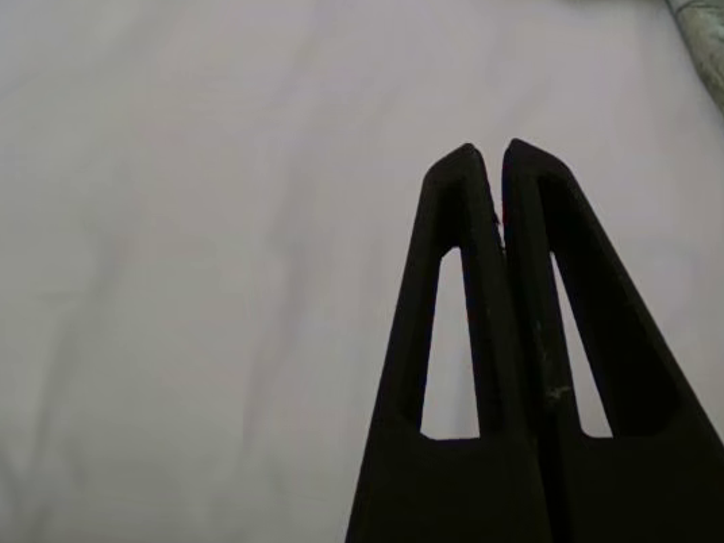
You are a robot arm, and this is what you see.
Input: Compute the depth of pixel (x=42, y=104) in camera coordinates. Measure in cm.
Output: 30.9
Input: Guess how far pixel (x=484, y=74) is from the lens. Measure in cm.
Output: 30.0
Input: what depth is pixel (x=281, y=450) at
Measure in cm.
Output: 27.6
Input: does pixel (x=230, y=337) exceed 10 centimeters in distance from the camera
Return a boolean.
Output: true
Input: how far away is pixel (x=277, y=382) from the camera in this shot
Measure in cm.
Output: 27.9
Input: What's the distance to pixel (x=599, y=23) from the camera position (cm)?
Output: 30.2
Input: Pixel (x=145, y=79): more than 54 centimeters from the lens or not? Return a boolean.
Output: false
